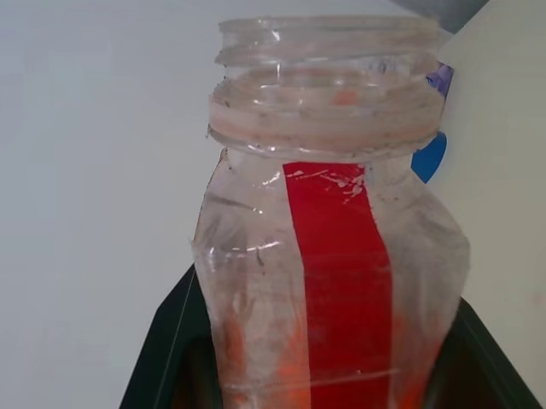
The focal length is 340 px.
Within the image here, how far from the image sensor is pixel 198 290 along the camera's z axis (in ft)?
0.237

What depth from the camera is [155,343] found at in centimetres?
6.3

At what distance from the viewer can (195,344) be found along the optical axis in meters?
0.062

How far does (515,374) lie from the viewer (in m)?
0.062

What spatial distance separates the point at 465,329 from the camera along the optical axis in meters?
0.070

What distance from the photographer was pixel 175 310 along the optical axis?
69 mm

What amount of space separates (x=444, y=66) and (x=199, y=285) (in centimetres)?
57.0

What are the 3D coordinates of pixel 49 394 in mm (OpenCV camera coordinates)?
(-333, 281, 491)

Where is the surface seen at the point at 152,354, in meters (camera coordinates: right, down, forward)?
(-0.022, 0.027, 0.061)

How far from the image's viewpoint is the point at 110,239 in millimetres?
552

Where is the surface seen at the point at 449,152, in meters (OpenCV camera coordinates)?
(0.258, -0.080, 0.492)

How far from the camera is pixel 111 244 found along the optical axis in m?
0.551

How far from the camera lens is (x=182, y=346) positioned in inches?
2.39
